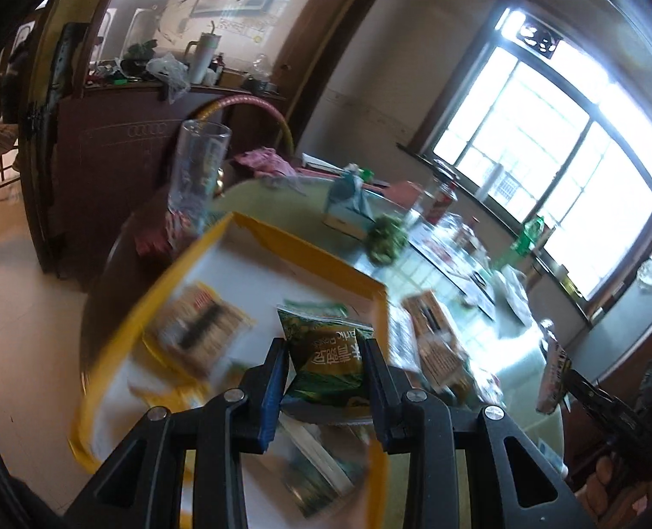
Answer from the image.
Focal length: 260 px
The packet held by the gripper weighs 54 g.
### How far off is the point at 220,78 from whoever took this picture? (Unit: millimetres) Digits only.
980

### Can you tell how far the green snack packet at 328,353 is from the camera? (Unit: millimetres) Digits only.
102

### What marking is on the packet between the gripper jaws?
It has light-coloured lettering printed on a dark green background.

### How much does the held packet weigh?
The held packet weighs 54 g.

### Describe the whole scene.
A black gripper holds a green packet above a white tray with a yellow rim, which contains several other packets. The tray sits on a cluttered round table with a tall clear glass vessel and assorted packages. A bright window with dark frames is on the right, and a pale floor shows on the left.

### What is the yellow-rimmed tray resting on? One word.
Table

